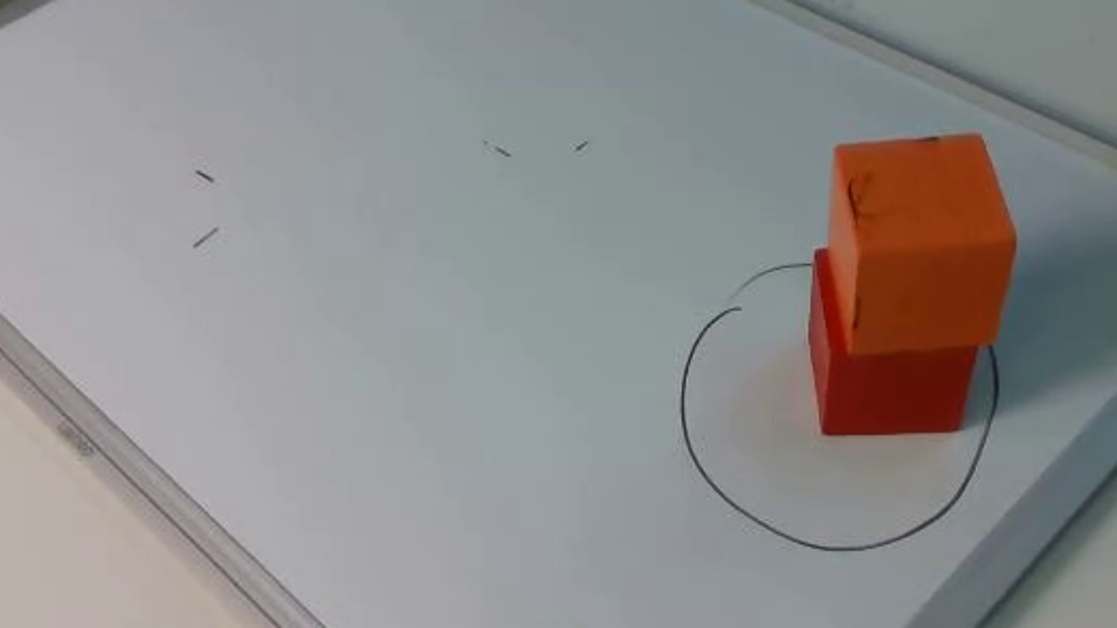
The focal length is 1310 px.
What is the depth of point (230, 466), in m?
0.496
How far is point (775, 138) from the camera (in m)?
0.603
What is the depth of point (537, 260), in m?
0.558
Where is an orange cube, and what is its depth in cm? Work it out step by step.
Position in the image: (920, 230)
Edges: (914, 140), (929, 348)
Size in pixels = √((929 − 914)² + (348 − 140)²) = 209 px
Physical size ≈ 7.0 cm
Depth = focal length × physical size ÷ size in pixels = 1310 × 7.0 ÷ 209 = 43.9 cm
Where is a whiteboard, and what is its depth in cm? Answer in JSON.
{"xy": [378, 189], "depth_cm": 59.3}
